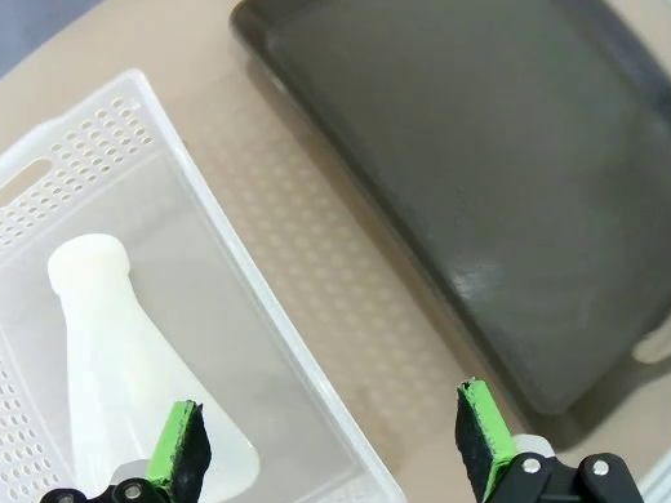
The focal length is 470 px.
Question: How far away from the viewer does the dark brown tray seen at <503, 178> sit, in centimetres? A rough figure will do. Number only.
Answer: 31

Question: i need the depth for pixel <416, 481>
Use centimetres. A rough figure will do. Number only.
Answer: 27

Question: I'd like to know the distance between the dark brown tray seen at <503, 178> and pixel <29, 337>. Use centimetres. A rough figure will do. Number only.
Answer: 35

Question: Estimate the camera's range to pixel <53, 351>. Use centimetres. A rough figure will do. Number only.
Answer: 28

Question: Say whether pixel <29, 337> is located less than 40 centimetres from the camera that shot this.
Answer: yes

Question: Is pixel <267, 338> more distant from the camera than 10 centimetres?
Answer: yes

